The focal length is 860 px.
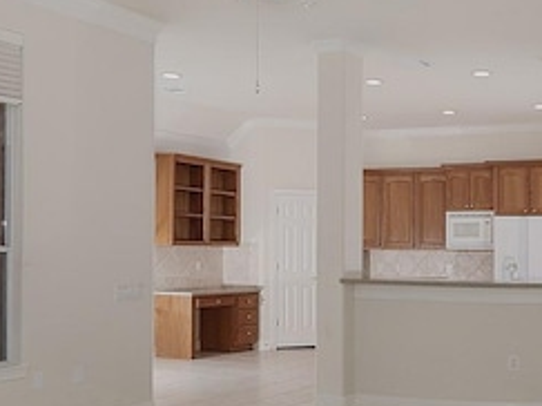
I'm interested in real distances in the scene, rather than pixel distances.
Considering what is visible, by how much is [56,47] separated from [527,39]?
344cm

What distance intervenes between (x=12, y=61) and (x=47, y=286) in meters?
1.40

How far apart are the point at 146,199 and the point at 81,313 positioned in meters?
1.02

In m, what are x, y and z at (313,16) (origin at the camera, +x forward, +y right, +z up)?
(6.13, 0.31, 1.30)

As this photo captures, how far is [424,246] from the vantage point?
10.6m

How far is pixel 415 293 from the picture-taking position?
6.58 meters

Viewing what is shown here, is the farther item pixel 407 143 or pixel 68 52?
pixel 407 143

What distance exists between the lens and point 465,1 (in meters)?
5.62

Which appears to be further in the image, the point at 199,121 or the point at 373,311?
the point at 199,121

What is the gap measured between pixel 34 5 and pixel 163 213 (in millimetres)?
4649

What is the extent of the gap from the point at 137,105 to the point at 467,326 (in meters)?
2.93

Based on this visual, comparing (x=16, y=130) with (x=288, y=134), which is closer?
(x=16, y=130)

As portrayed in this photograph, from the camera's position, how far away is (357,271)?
6.85 meters

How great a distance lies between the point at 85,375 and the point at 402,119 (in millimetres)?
5805

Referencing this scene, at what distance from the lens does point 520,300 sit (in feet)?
20.6

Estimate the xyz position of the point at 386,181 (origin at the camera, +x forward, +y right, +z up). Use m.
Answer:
(10.94, 1.50, 0.26)

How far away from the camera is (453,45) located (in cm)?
679

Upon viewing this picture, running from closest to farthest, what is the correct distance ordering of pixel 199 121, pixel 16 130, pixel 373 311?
pixel 16 130
pixel 373 311
pixel 199 121

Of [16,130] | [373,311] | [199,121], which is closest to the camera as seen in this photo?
[16,130]

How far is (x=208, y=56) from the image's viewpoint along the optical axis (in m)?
7.46

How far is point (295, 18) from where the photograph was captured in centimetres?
622

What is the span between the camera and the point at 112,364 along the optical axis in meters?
5.94

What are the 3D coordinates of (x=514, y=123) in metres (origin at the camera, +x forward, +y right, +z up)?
(10.42, 2.99, 0.96)
